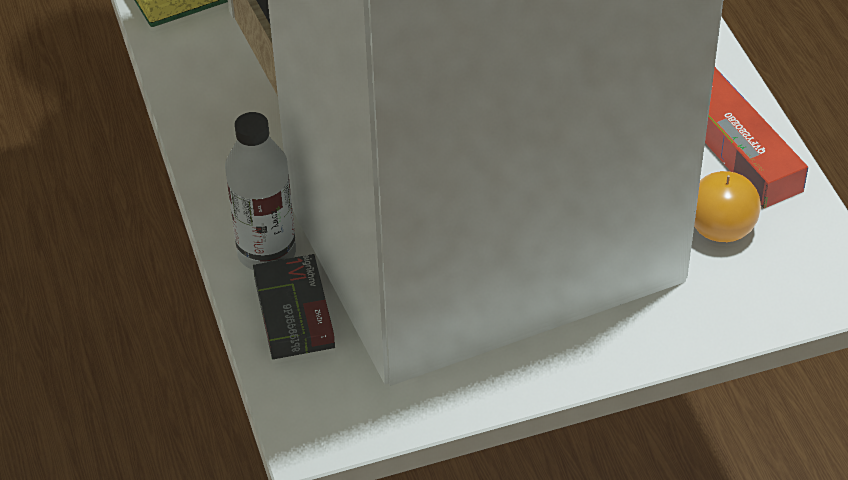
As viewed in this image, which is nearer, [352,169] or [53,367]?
[352,169]

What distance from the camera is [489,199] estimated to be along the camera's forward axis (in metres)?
1.576

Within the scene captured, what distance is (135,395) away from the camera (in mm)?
2468

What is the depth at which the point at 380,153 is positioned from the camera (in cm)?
148.3

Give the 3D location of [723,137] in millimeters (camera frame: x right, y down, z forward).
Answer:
(292, -100, 1858)

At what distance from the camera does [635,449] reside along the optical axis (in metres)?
2.396

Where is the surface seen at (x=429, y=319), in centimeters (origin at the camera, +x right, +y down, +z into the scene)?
(0.5, 6.9, 165.7)

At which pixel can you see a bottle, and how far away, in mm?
(259, 194), 1717 mm

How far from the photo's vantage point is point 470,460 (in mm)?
2389

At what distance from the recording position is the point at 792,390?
8.048ft

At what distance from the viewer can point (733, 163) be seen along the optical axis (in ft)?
6.098

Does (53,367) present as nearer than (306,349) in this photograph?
No

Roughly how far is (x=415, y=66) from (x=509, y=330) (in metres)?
0.366

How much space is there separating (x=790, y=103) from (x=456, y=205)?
4.443 feet

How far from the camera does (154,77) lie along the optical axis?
1.977 m

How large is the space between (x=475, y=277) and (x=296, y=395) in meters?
0.198

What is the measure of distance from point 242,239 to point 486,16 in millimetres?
441

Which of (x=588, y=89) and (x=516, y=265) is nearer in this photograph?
(x=588, y=89)
